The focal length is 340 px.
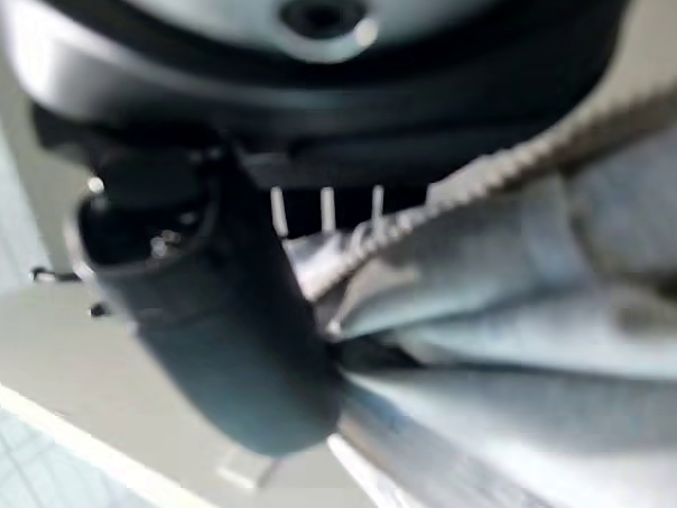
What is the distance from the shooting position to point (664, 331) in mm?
61

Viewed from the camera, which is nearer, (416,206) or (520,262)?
(520,262)

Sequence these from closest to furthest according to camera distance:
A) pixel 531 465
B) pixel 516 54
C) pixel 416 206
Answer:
1. pixel 516 54
2. pixel 531 465
3. pixel 416 206

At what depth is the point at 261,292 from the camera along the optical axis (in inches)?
2.66

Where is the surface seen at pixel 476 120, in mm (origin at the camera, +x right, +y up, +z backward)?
(24, 23, -59)

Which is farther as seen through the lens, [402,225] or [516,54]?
[402,225]

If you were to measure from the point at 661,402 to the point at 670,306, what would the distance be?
0.018 meters

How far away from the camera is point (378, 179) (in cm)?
7.6

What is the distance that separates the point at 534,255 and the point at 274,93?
6.1cm

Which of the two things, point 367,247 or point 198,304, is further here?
point 367,247

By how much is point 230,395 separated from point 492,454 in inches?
2.34

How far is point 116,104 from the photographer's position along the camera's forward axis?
0.177 feet

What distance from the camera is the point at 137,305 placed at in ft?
0.192

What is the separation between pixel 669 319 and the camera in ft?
0.202

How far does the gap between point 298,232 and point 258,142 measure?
7.3 cm

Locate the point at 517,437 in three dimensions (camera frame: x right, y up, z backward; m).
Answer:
(0.038, -0.039, -0.071)

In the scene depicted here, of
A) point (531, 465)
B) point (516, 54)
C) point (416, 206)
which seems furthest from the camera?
point (416, 206)

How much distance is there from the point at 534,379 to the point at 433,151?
52 millimetres

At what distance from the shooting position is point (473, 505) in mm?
84

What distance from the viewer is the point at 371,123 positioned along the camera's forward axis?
0.058 meters

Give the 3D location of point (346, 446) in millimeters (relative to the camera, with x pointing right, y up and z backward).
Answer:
(2, -55, -94)

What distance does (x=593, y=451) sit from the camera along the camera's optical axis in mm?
65

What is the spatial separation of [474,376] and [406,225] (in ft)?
0.139
